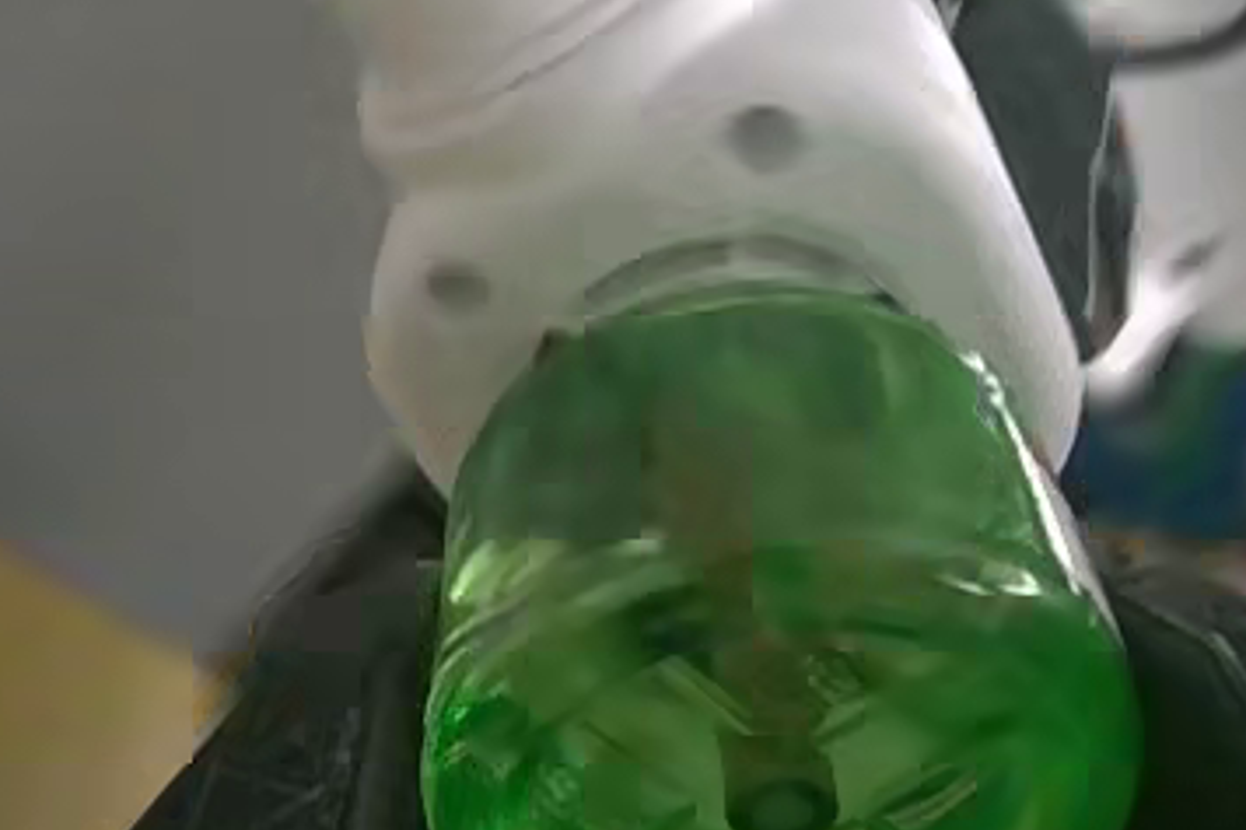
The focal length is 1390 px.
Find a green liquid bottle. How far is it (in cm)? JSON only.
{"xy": [785, 719], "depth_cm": 7.8}
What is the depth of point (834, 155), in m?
0.103
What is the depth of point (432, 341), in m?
0.112
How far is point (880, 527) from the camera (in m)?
0.076
